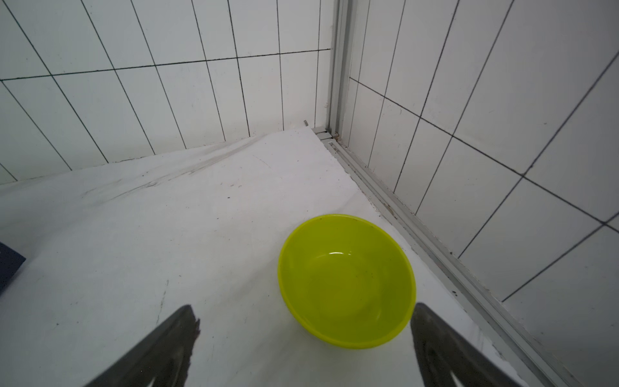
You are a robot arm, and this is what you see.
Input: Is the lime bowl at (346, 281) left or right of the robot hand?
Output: Right.
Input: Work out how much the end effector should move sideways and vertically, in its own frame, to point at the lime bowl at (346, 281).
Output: Right by 4.6 centimetres; down by 8.8 centimetres.
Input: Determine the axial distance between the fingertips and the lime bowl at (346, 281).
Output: 10.0 centimetres.
